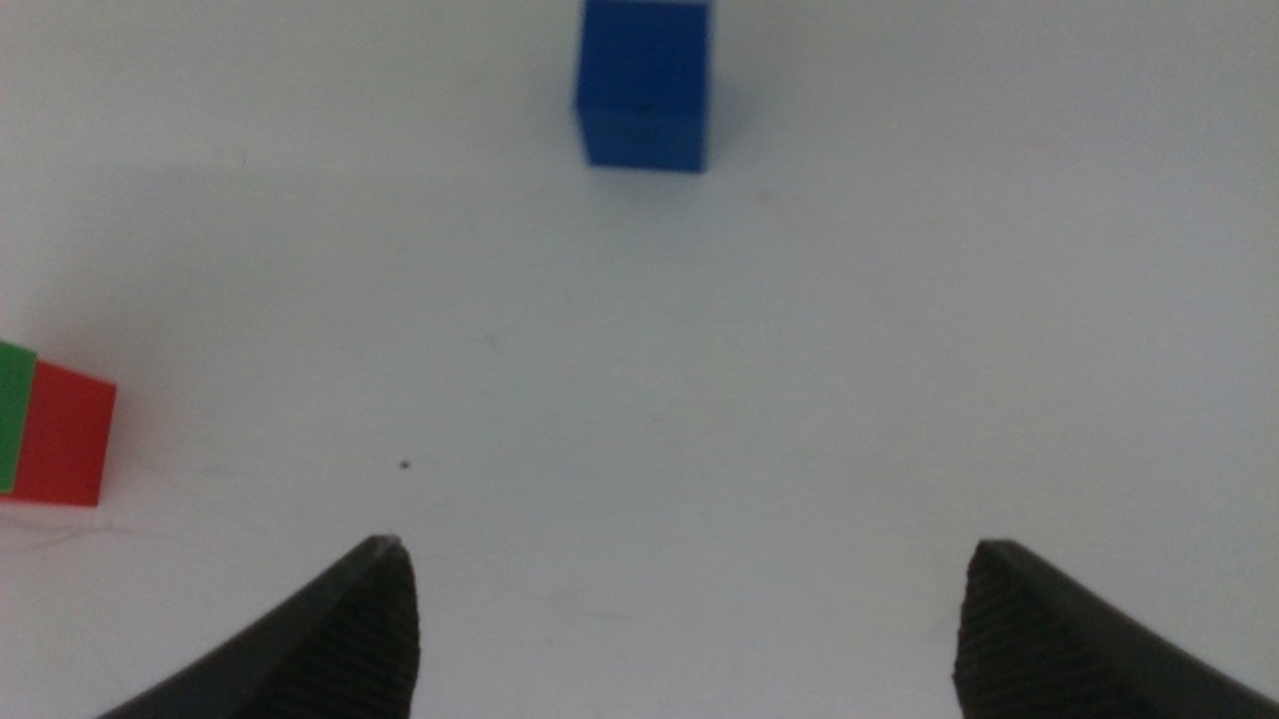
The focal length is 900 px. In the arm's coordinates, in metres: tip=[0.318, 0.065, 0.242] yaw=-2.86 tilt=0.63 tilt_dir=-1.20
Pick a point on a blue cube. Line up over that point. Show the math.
Blue cube: at (642, 100)
Where the gripper would land: (696, 605)
Error right in the image: about -0.018 m
Error up in the image: about 0.176 m
Image right, in the arm's axes = (cos(yaw), sin(yaw)) = (cos(-2.86), sin(-2.86)) = (-0.961, -0.278)
Image up, in the arm's axes = (-sin(yaw), cos(yaw)) = (0.278, -0.961)
Move = error right * image right + error up * image up = -0.018 * (-0.961, -0.278) + 0.176 * (0.278, -0.961) = (0.066, -0.164) m
New position = tip + move = (0.318, 0.065) + (0.066, -0.164) = (0.384, -0.099) m
Distance to move = sqrt(0.066^2 + (-0.164)^2) = 0.177 m
Lined up already (within 0.02 m)? 0.177 >= 0.02, so no
